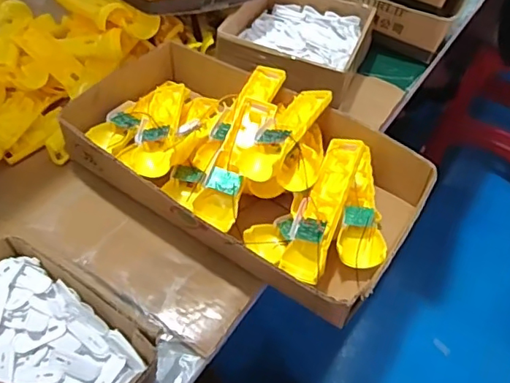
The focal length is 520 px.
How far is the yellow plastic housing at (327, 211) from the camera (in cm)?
57.0
